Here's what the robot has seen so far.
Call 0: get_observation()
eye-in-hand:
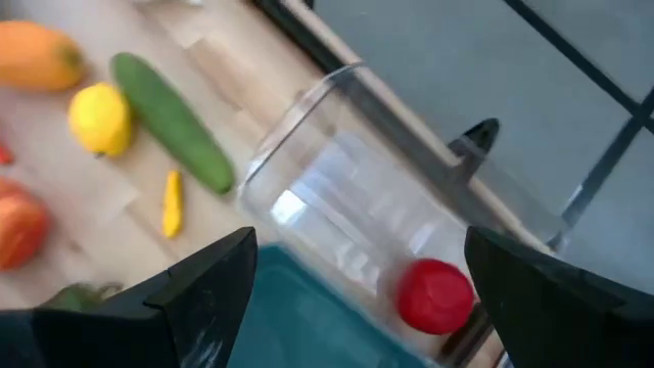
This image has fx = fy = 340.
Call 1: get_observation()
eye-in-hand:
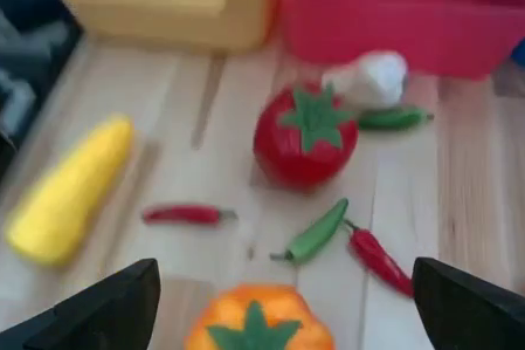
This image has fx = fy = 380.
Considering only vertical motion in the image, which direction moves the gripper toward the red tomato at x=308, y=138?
up
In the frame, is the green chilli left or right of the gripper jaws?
right
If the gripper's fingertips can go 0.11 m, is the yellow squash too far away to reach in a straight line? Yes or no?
Yes.
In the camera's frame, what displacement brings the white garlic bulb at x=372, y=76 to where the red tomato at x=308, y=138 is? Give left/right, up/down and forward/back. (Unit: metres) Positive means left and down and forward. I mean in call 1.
[0.053, 0.054, -0.048]
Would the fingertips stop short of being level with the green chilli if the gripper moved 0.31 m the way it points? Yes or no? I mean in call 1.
No.
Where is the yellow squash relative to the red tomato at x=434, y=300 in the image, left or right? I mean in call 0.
left
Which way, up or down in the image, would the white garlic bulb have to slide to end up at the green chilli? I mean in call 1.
down
